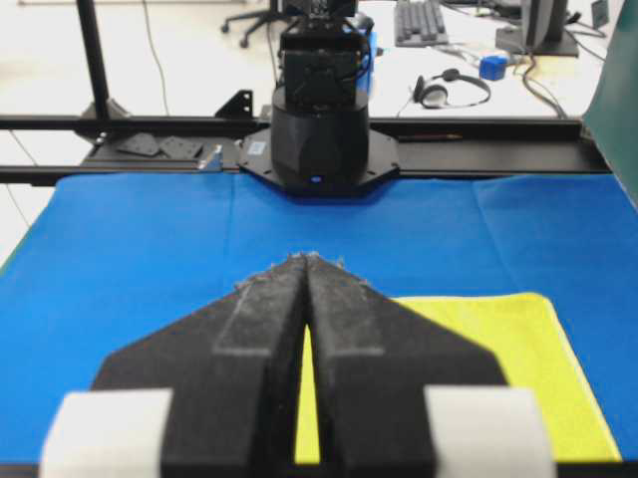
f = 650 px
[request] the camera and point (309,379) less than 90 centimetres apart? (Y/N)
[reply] Y
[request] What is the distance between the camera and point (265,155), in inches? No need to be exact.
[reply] 31 inches
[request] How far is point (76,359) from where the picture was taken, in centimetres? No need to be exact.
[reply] 51 centimetres
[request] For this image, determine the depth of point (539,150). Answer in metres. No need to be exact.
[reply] 0.85 metres
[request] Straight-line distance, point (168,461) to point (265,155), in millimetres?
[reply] 724 millimetres
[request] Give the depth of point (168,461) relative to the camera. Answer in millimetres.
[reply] 76 millimetres
